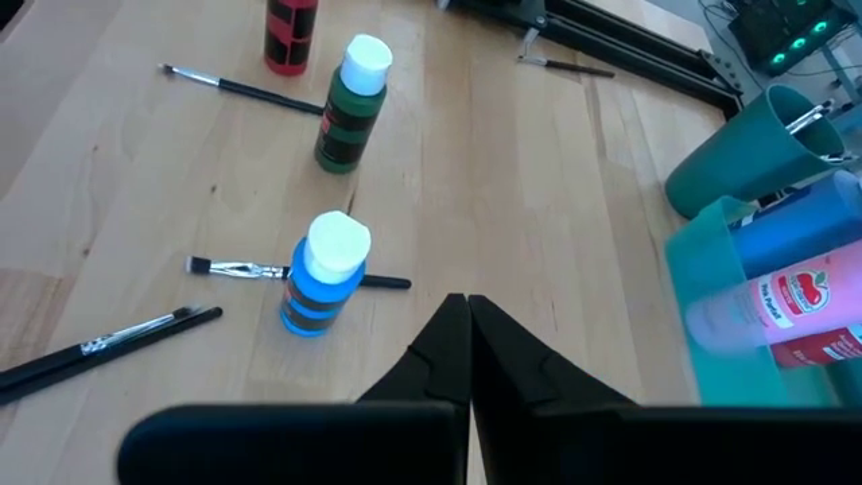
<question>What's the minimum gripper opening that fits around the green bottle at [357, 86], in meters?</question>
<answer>0.032 meters wide.</answer>
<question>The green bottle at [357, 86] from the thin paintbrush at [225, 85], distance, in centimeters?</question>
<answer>Approximately 12.5 centimeters.</answer>
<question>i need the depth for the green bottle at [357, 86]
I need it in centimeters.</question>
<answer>About 25.1 centimeters.</answer>
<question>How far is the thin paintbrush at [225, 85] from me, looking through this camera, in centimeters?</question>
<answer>Looks like 31.4 centimeters.</answer>
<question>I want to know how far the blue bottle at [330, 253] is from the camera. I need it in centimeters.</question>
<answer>Depth: 18.0 centimeters.</answer>
